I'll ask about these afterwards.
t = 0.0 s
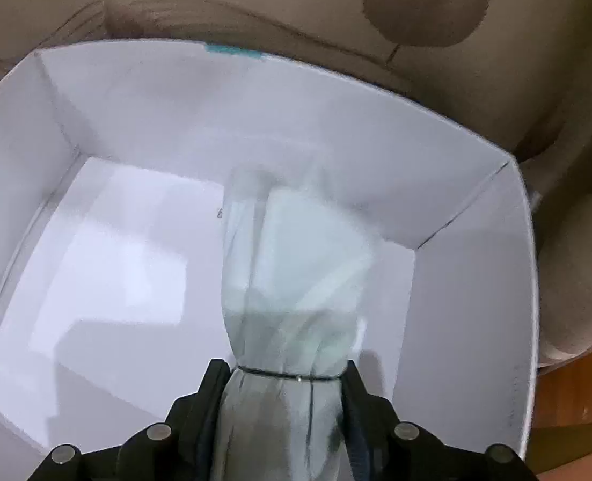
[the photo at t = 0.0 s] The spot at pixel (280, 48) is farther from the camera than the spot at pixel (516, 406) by 7.7 cm.
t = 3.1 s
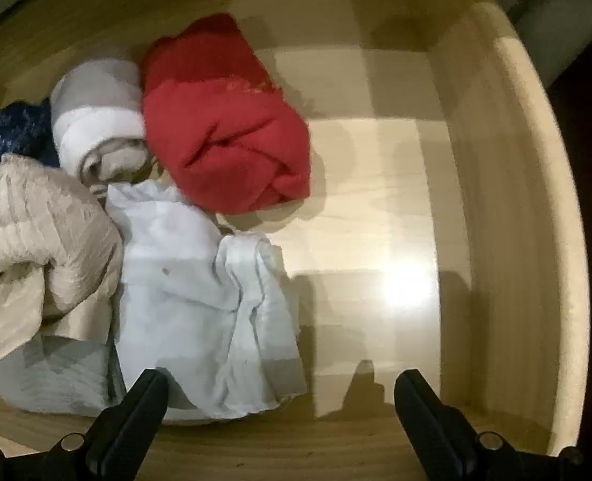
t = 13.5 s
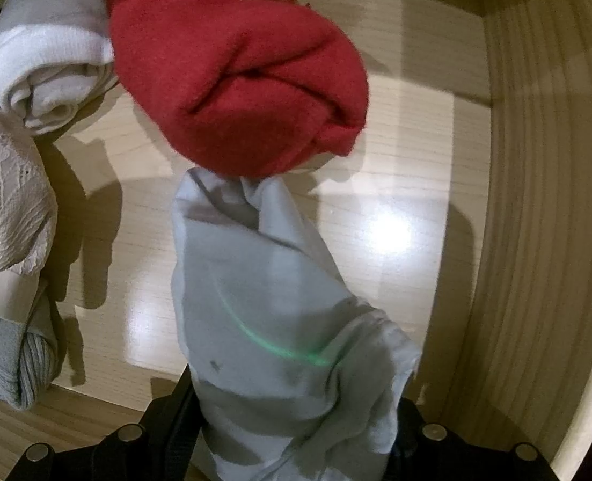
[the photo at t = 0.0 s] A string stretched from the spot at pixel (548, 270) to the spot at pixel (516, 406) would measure 12.9 cm.
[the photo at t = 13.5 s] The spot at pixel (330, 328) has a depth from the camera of 9.4 cm.
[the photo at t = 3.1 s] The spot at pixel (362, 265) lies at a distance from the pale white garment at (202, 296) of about 8.3 cm.
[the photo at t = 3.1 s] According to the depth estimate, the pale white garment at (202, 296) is 12.5 cm from the camera.
